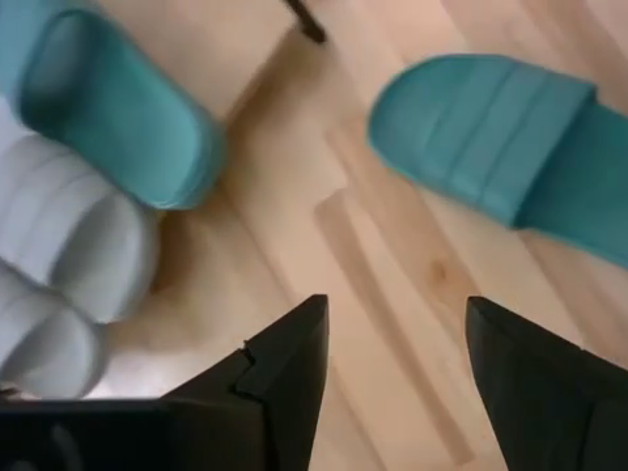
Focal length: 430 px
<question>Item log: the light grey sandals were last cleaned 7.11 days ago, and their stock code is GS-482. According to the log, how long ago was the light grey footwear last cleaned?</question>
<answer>It was last cleaned 7.11 days ago.</answer>
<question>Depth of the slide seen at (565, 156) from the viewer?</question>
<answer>10.1 inches.</answer>
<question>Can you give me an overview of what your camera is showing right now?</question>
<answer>I'm looking down at a pale, striped floor with slip-on sandals lying on it. Some are teal and others are light grey, and those on the left are bunched together. The dark fingers of my gripper show at the bottom of the view.</answer>
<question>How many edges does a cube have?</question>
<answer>A cube has 12 edges.</answer>
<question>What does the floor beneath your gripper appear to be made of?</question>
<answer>Wood or wood-look flooring</answer>
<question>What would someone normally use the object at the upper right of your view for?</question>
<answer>Wearing on a foot</answer>
